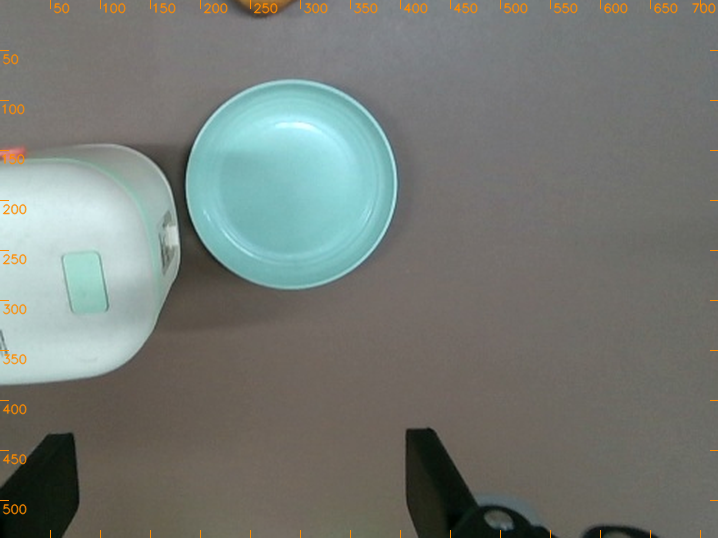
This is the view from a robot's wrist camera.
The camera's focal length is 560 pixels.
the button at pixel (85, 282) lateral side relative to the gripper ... left
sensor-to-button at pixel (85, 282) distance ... 15 inches
